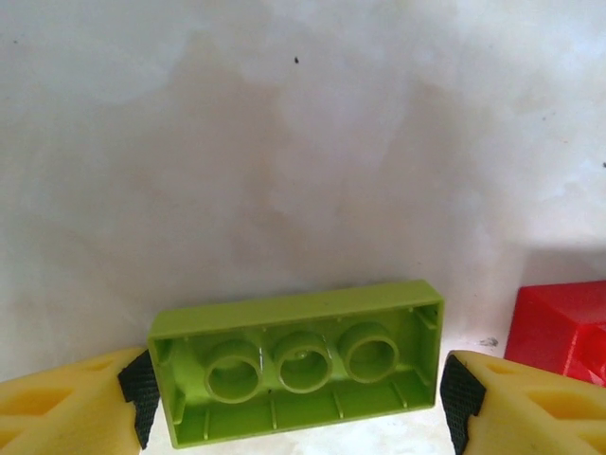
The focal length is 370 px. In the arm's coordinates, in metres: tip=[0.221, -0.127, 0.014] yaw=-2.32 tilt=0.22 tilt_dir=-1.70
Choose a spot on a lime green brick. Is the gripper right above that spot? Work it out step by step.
Lime green brick: at (298, 360)
Going straight down, the gripper lands at: (299, 366)
Error right in the picture ≈ -0.001 m
Error up in the picture ≈ 0.004 m
Picture right, in the arm's axes = (cos(yaw), sin(yaw)) = (cos(-2.32), sin(-2.32)) = (-0.681, -0.732)
Picture up, in the arm's axes = (-sin(yaw), cos(yaw)) = (0.732, -0.681)
Move = error right * picture right + error up * picture up = -0.001 * (-0.681, -0.732) + 0.004 * (0.732, -0.681) = (0.004, -0.002) m
Goal = tip + move = (0.221, -0.127) + (0.004, -0.002) = (0.225, -0.129) m
Length of the move = sqrt(0.004^2 + (-0.002)^2) = 0.004 m
Lined up (within 0.02 m)? 0.004 < 0.02, so yes
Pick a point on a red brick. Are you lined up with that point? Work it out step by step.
Red brick: at (559, 327)
Going straight down, the gripper lands at: (299, 366)
Error right in the picture ≈ 0.061 m
Error up in the picture ≈ 0.012 m
Picture right, in the arm's axes = (cos(yaw), sin(yaw)) = (cos(-2.32), sin(-2.32)) = (-0.681, -0.732)
Picture up, in the arm's axes = (-sin(yaw), cos(yaw)) = (0.732, -0.681)
Move = error right * picture right + error up * picture up = 0.061 * (-0.681, -0.732) + 0.012 * (0.732, -0.681) = (-0.033, -0.053) m
Goal = tip + move = (0.221, -0.127) + (-0.033, -0.053) = (0.188, -0.180) m
Length of the move = sqrt((-0.033)^2 + (-0.053)^2) = 0.062 m
Lined up (within 0.02 m)? 0.062 >= 0.02, so no
